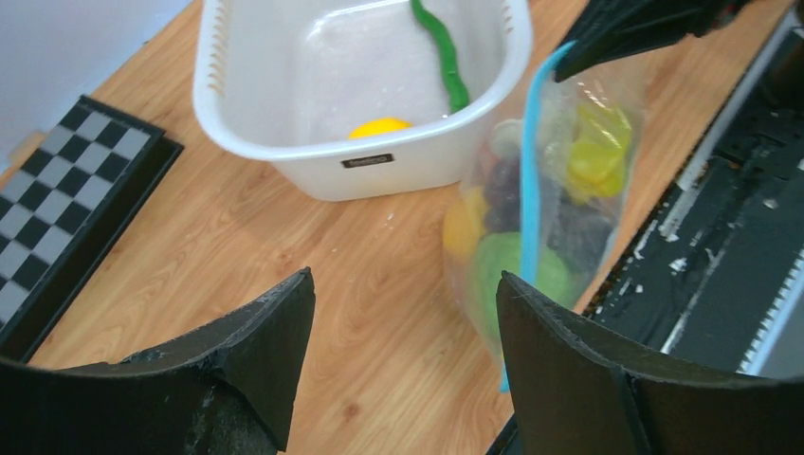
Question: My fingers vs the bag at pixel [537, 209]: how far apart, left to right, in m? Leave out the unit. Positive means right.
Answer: +0.064

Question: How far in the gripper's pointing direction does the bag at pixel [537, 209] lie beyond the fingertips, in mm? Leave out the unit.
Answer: 56

